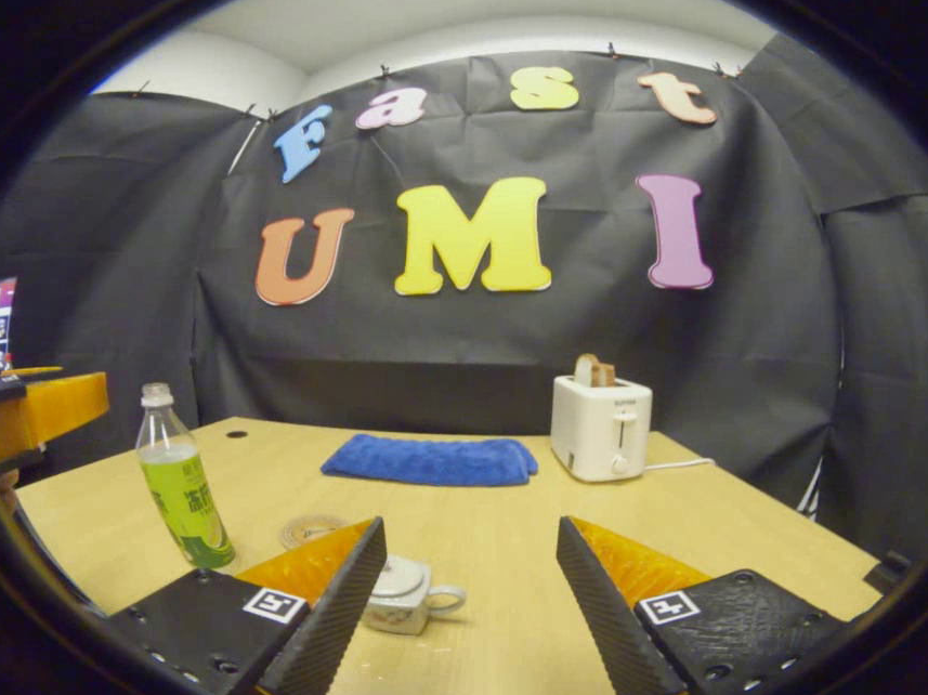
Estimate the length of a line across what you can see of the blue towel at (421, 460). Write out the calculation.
True span: about 37.6 cm
Opposite edges: (331, 457), (536, 464)
Span in the image = sqrt((536 - 331)^2 + (464 - 457)^2) = 205 px
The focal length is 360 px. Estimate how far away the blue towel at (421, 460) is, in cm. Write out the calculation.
Depth = focal length * true span / span in the image = 360 * 37.6 / 205 = 66.0 cm
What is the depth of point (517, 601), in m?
0.27
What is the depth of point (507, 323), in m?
0.76
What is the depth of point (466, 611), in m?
0.26
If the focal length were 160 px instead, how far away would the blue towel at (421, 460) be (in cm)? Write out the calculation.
Depth = focal length * true span / span in the image = 160 * 37.6 / 205 = 29.3 cm
